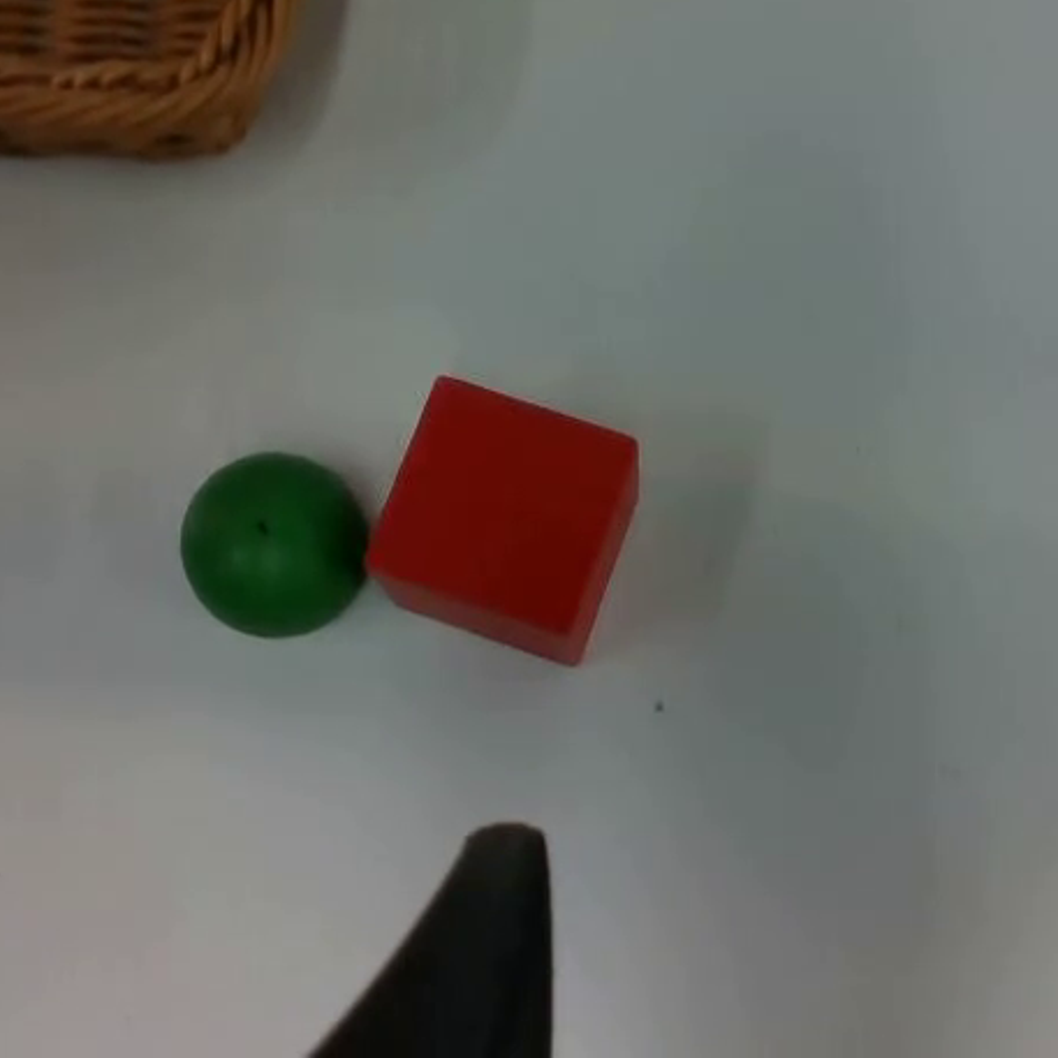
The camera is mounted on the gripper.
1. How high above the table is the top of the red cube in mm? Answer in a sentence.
Its top is 50 millimeters up.
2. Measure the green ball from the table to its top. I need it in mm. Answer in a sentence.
I'd say 41 millimeters.
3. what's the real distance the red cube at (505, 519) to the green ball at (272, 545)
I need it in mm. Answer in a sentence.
It comes to 55 millimeters.
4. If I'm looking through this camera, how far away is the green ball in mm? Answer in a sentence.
It's 324 millimeters away.
